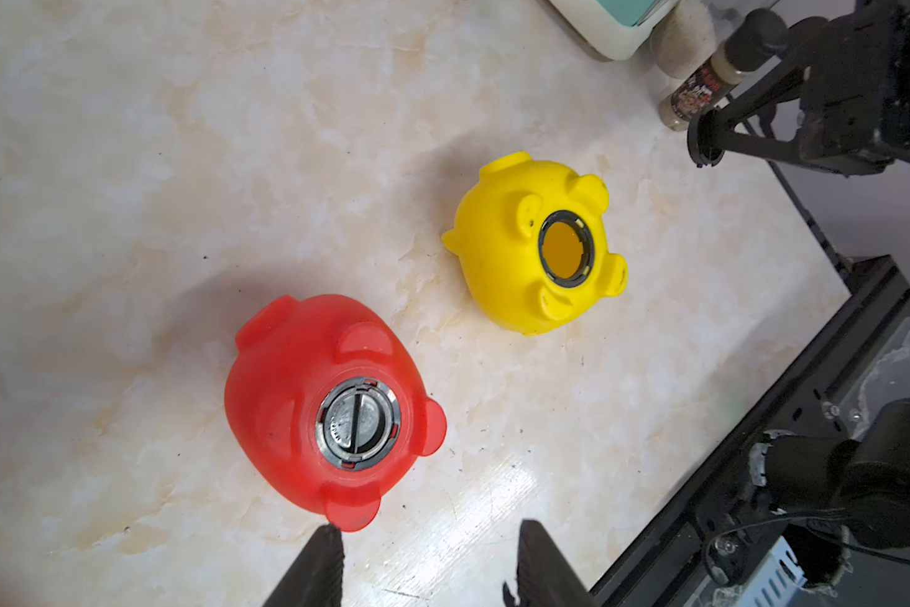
If the hand keeps moving straight where it points, how far until the fingertips are level with the grey plug? Reply in plain English. Answer: The grey plug: 10.5cm.
Left or right: where is the grey plug relative to the jaws? Reply in plain English. Answer: From what I can see, left.
